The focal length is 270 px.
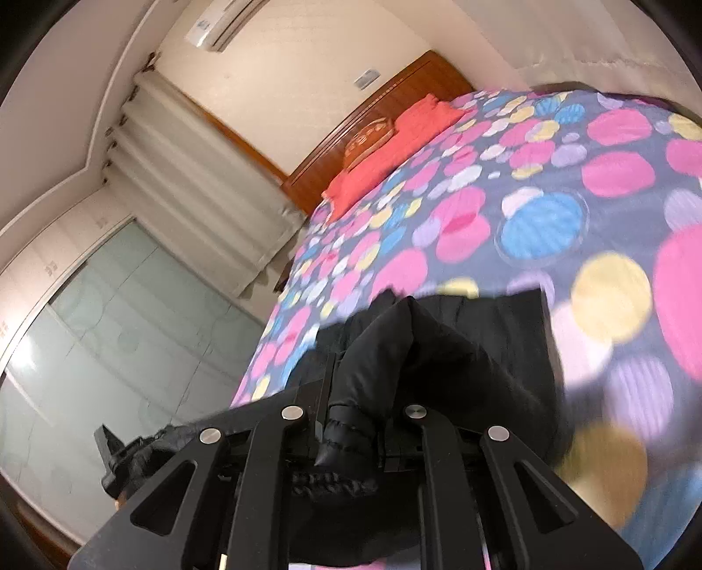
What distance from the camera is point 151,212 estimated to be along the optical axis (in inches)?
76.06

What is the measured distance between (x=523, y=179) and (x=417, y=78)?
1344 millimetres

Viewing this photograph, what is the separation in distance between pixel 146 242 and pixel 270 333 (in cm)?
216.8

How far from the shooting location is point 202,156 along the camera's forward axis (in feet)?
5.23

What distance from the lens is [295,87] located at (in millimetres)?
1352

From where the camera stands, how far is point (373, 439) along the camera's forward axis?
2.81 inches

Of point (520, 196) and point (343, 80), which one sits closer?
point (520, 196)

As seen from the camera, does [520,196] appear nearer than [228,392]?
Yes

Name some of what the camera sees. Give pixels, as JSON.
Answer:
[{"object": "jacket", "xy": [416, 350]}]

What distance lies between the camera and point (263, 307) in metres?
2.66

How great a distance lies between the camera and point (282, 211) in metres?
1.89

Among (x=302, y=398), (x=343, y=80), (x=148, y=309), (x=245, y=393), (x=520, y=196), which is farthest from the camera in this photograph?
(x=148, y=309)

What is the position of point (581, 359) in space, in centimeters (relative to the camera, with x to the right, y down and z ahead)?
(21.6, 6.3, 18.4)

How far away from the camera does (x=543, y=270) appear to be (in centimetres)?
27.6

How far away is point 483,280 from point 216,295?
268.2 centimetres

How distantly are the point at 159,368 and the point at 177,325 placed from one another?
457 millimetres

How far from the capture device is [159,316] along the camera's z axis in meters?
1.95

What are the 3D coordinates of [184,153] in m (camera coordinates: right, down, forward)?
(-1.327, -1.089, 1.574)
